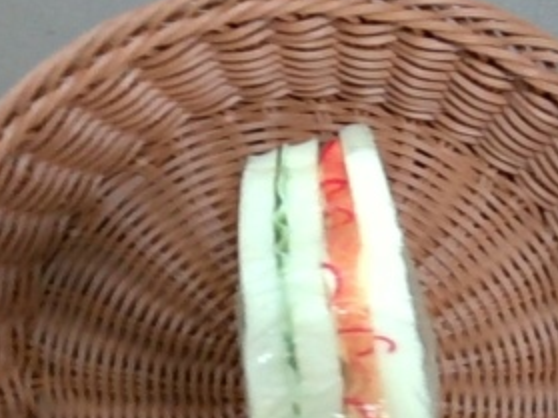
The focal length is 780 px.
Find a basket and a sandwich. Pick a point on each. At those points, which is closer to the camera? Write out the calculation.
Basket: pixel (65, 263), depth ≈ 29.8 cm
Sandwich: pixel (339, 367), depth ≈ 21.4 cm
Depths: 21.4 < 29.8
Answer: sandwich
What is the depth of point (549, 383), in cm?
29.6
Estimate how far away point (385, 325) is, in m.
0.219
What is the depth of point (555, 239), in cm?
29.4
